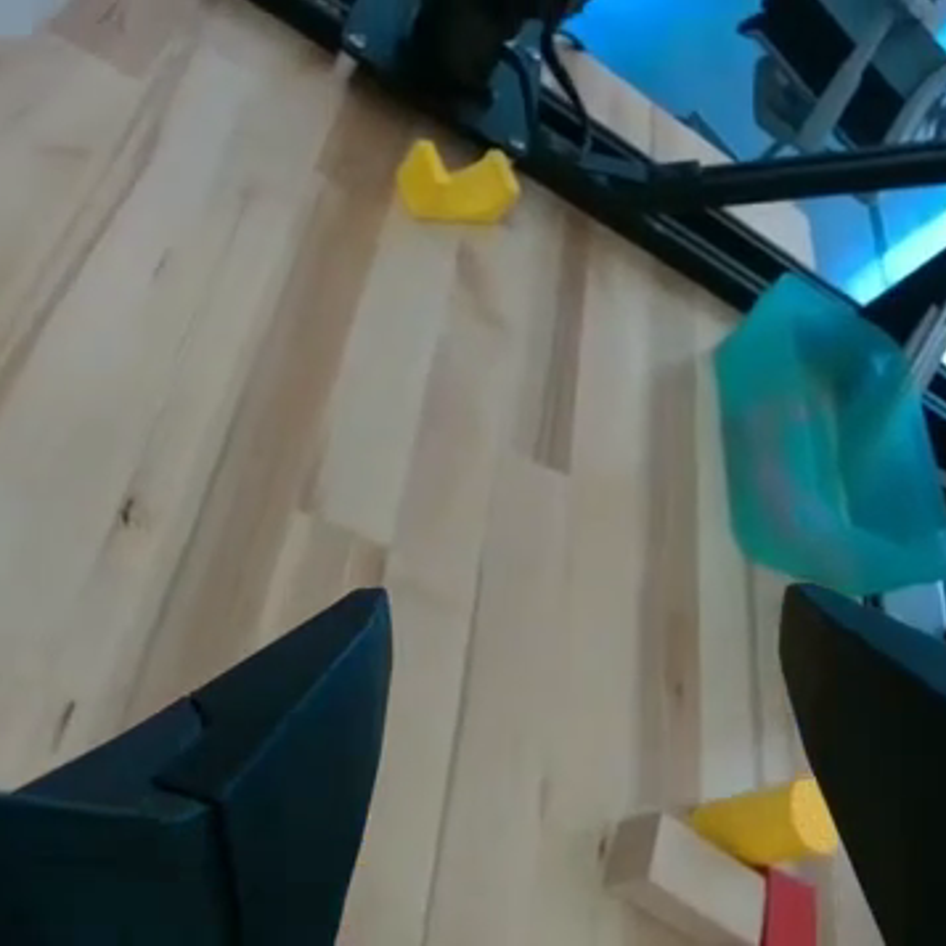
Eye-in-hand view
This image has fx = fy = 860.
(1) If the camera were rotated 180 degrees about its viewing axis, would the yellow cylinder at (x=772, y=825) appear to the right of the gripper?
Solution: No.
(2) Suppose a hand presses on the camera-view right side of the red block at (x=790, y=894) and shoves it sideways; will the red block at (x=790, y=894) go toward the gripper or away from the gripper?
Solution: Toward the gripper.
